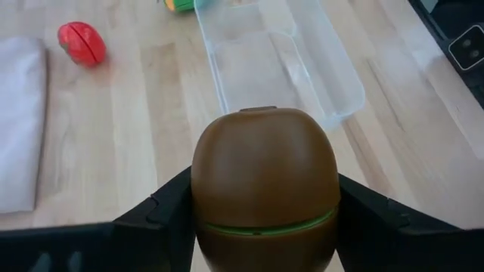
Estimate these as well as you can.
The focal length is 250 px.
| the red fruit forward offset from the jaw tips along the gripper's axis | 22.7cm. |
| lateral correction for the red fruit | Left. |
